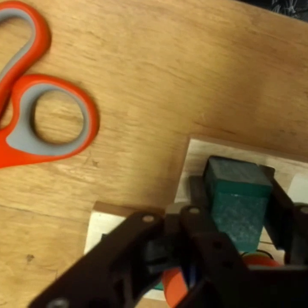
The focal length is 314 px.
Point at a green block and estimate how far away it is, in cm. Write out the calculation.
Position in the image: (240, 209)
Endpoints: (208, 199), (265, 212)
Size in pixels = sqrt((265 - 208)^2 + (212 - 199)^2) = 58 px
Actual size ≈ 2.8 cm
Distance from the camera = focal length * actual size / size in pixels = 314 * 2.8 / 58 = 15.2 cm
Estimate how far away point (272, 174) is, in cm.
17.0
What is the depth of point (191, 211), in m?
0.126
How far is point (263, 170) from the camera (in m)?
0.168
